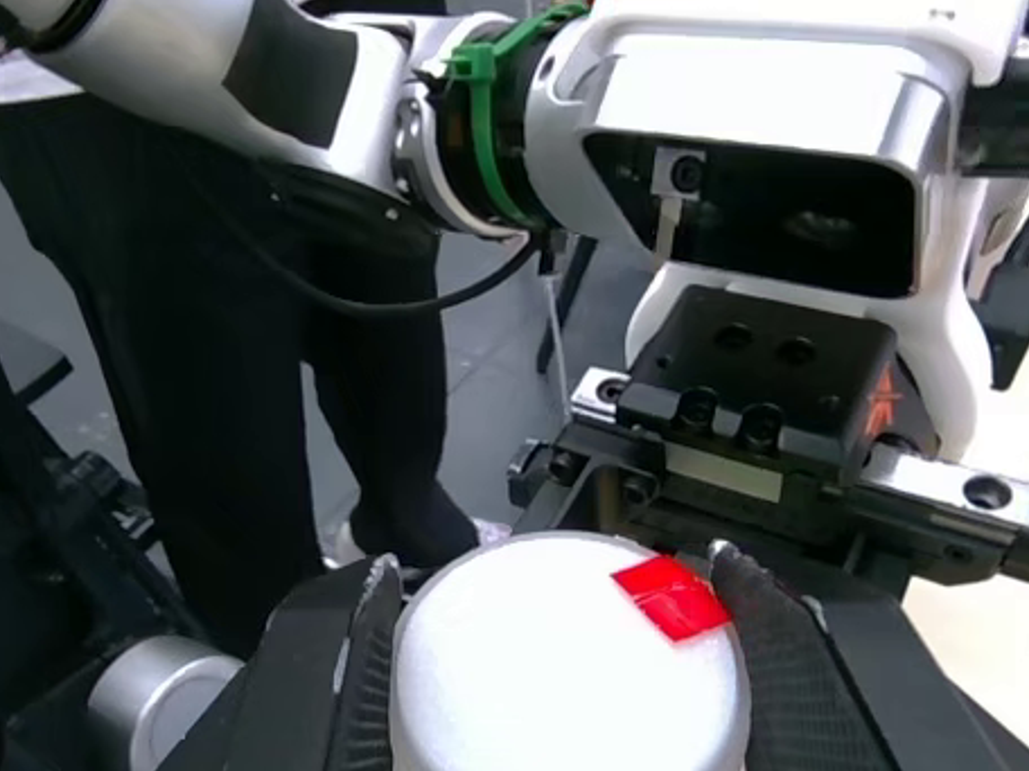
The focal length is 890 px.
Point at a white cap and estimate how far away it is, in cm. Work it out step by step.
Position in the image: (572, 738)
Edge pixels: (393, 737), (745, 737)
Size in pixels = 745 - 393 = 352 px
Physical size: about 3.4 cm
Depth = focal length * physical size / size in pixels = 890 * 3.4 / 352 = 8.6 cm
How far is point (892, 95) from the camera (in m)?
0.087
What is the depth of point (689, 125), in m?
0.099
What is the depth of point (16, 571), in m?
0.498
